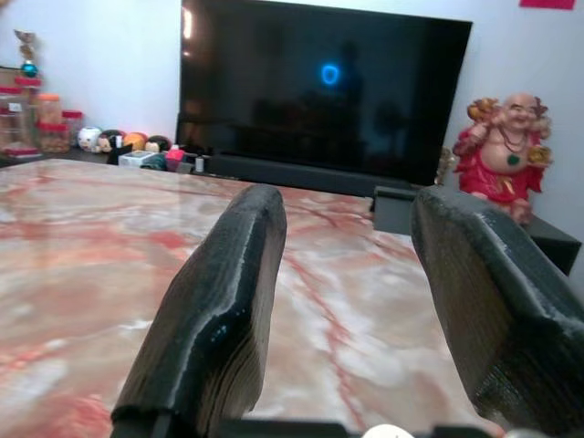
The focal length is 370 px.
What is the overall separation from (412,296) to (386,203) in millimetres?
255

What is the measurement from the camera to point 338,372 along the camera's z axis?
272 millimetres

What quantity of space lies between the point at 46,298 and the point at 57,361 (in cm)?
9.0

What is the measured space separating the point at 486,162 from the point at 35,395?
1478mm

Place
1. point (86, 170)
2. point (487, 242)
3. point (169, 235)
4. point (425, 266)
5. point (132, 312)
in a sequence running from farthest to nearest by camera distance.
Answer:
point (86, 170), point (169, 235), point (132, 312), point (425, 266), point (487, 242)

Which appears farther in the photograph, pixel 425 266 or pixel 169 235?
pixel 169 235

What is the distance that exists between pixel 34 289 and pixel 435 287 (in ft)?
1.195

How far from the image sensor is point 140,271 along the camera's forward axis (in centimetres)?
38.1

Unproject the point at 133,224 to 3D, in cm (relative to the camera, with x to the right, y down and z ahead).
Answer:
(-21.5, 1.3, 50.0)

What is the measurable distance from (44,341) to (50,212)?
1.019 ft

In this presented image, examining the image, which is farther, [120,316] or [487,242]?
[120,316]

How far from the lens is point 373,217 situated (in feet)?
2.158

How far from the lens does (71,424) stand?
20.8 cm

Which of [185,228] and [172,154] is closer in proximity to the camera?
[185,228]

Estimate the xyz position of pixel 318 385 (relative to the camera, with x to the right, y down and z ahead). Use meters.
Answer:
(0.019, 0.119, 0.257)

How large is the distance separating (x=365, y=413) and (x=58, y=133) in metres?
1.818

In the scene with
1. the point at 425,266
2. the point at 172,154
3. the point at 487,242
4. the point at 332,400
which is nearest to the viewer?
the point at 487,242

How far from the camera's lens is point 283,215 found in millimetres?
100

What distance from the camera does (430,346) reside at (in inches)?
12.28

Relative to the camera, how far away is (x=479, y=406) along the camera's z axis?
70 mm

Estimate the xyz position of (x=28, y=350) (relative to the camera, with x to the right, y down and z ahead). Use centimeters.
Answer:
(-18.6, 9.6, 25.9)

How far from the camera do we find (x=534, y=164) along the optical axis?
1.326m

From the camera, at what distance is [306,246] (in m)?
0.492
